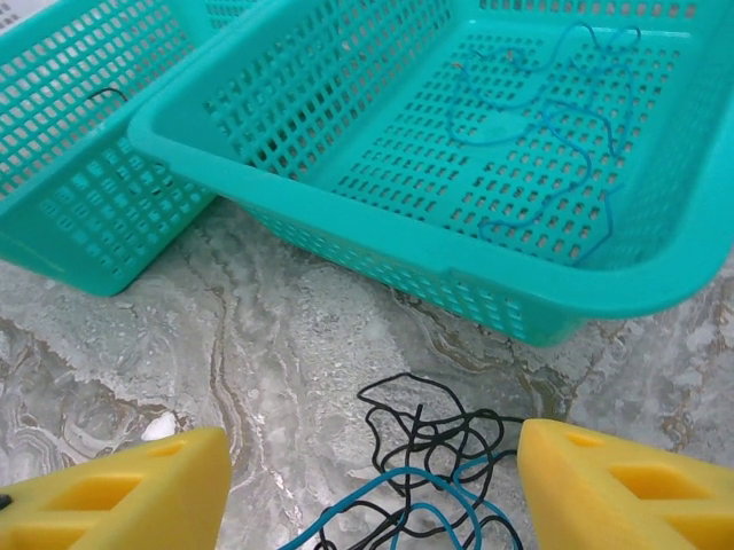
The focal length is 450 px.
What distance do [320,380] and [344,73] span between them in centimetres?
22.2

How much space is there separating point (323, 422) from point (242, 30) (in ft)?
0.751

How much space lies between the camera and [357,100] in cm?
33.7

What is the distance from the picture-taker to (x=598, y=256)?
233 mm

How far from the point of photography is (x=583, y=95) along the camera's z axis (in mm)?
316

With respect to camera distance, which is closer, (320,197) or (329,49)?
(320,197)

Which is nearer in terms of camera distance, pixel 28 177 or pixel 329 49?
pixel 329 49

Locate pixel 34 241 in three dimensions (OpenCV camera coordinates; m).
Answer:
(-0.177, -0.018, 0.235)

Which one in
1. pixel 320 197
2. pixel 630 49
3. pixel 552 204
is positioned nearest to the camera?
pixel 320 197

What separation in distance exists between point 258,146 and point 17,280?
0.761 feet

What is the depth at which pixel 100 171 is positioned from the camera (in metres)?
0.245

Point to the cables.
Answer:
(442,453)

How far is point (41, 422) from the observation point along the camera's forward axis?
262mm

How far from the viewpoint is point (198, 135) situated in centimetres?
25.0

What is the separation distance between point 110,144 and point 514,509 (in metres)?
0.266

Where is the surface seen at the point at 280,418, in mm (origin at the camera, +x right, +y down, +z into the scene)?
(-45, 73, 228)

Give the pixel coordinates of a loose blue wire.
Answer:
(560, 135)

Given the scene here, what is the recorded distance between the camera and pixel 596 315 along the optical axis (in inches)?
4.47

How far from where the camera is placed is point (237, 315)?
27.5 cm
